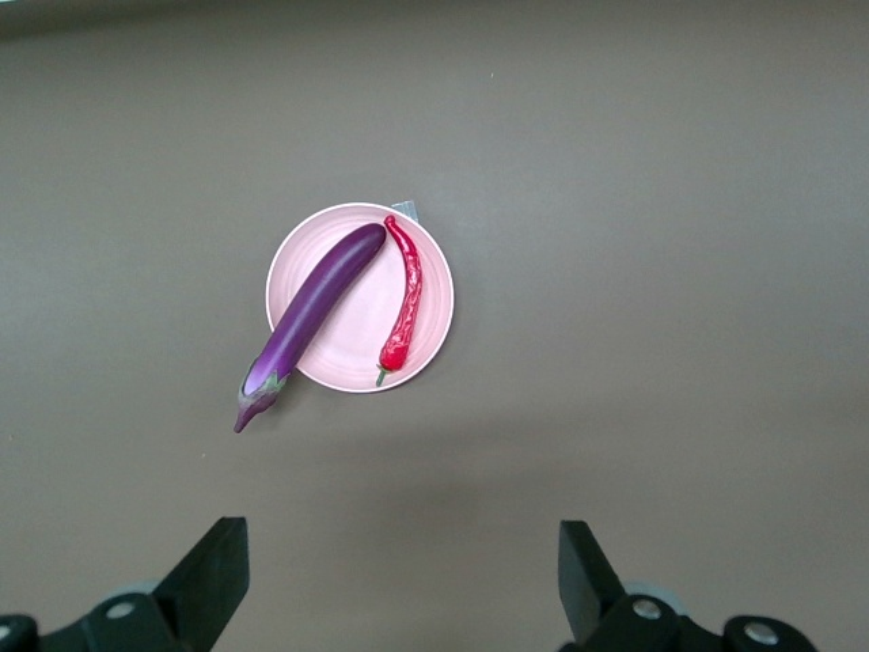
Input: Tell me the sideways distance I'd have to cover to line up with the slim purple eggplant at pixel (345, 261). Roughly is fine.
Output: 9 cm to the left
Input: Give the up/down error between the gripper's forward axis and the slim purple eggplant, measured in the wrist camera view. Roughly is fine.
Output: 10 cm up
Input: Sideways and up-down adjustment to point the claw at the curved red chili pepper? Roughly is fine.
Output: 4 cm to the left, then 1 cm up
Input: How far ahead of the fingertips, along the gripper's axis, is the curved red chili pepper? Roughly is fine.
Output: 39 cm
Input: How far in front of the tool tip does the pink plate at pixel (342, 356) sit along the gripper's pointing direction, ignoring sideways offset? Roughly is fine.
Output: 41 cm
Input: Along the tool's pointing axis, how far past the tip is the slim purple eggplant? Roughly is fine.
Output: 38 cm
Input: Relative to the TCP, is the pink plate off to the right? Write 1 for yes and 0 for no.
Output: 0
